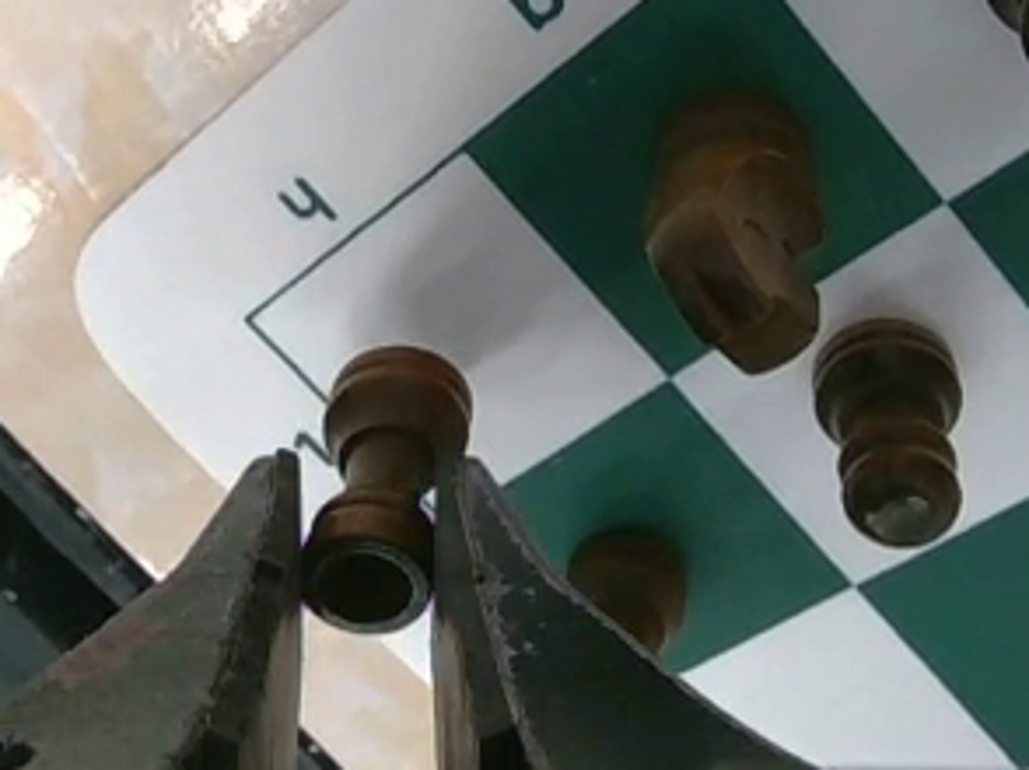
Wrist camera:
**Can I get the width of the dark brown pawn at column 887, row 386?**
About 0.5 inches, judging by the image.

